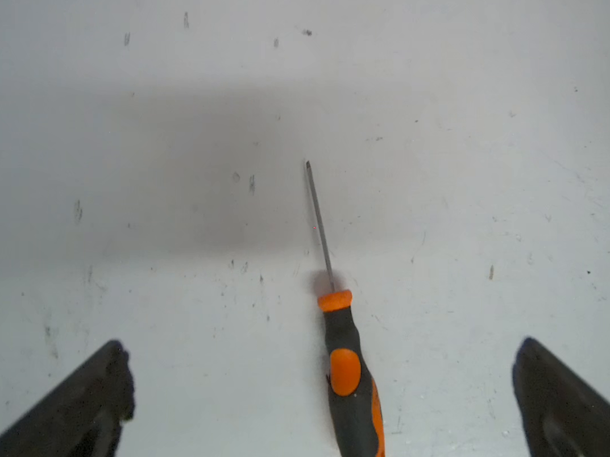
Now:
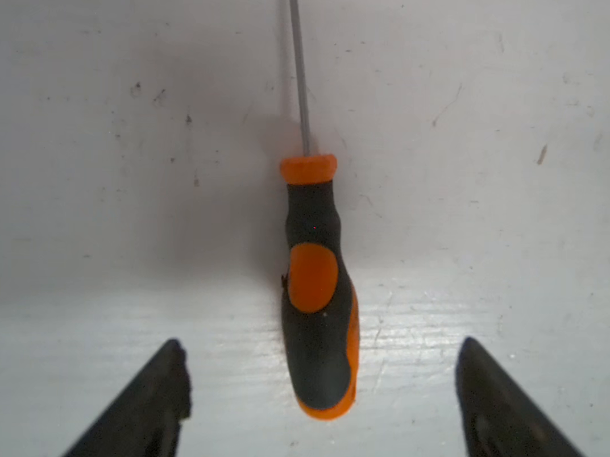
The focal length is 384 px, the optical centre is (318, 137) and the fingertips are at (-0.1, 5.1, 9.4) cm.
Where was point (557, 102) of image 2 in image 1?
[493, 234]
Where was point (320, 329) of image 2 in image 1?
[353, 406]
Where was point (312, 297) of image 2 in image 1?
[346, 384]
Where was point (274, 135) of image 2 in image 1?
[312, 282]
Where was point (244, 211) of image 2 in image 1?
[298, 335]
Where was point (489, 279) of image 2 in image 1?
[473, 370]
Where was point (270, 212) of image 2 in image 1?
[315, 335]
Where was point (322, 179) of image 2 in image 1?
[344, 306]
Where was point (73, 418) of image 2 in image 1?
out of view
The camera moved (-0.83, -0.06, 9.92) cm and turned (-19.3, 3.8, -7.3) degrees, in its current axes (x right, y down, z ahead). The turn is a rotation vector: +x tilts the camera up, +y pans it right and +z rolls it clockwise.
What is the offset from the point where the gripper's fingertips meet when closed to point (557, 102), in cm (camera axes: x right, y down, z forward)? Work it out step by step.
Match in image 1: (493, 234)
Lens distortion: small
With the camera's turn undone = (493, 234) rotated by (19.3, -3.8, 7.3) degrees = (453, 121)
Parallax in x = 453 - 557 = -104 px
Pixels from centre = 453 - 318 = 135 px
Depth = (focal length * move right - pixels from centre * move ahead) / parallax = (384 * (-0.83) - 135 * 9.92) / (-104) = (-318.72 - 1339.2) / (-104) = -1657.92 / (-104) = 15.9 cm
Right of the camera = (x - centre x) * depth / focal length = (557 - 318) * 15.9 / 384 = 9.9 cm
Down from the camera = (y - centre y) * depth / focal length = (102 - 137) * 15.9 / 384 = -1.4 cm
From the fingertips = (right, down, depth) - fingertips = (9.9, -1.4, 15.9) - (-0.1, 5.1, 9.4) = (10.0, -6.5, 6.5) cm
Between the fingers? no
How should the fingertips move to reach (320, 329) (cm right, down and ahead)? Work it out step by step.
Match in image 1: (353, 406)
Lens distortion: small, but non-square pixels can throw off triangulation
Depth by eye ≈ 11.8 cm
Right of the camera ≈ 0.1 cm
Down from the camera ≈ 5.5 cm
From the fingertips = (right, down, depth) - fingertips = (0.1, 5.5, 11.8) - (-0.1, 5.1, 9.4) = (0.2, 0.4, 2.4) cm
Between the fingers? no
